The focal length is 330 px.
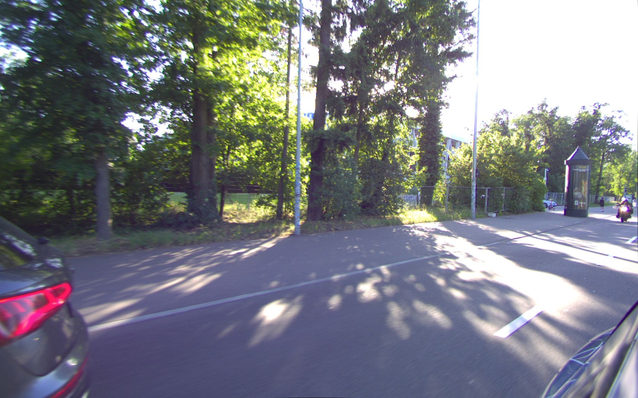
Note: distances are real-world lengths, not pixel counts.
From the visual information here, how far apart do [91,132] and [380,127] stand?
12.9 meters

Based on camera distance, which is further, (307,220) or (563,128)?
(563,128)

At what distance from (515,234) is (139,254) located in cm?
1315

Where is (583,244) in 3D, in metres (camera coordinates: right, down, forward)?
(8.65, 1.52, 10.60)

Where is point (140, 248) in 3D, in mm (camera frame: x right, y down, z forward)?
(-4605, 1361, 8693)

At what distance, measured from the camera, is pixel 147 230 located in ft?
36.3

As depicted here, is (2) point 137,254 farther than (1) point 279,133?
No

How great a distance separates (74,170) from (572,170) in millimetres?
32129

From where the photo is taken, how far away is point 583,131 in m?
62.6

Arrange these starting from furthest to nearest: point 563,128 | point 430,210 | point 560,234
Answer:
point 563,128
point 430,210
point 560,234

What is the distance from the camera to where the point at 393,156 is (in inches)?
703

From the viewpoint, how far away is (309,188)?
14704 millimetres

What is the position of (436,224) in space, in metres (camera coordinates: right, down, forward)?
(5.99, 1.37, 16.27)

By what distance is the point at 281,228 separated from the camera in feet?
41.1

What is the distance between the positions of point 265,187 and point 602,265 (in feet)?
41.1

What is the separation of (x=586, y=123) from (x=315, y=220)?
7097 centimetres

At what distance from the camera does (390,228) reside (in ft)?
46.2

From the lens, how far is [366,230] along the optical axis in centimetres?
1337

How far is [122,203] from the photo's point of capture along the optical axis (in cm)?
1177

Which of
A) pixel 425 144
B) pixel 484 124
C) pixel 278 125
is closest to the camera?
pixel 278 125

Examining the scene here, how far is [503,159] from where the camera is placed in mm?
27825

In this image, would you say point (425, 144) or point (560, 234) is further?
point (425, 144)

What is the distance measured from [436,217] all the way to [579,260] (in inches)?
422
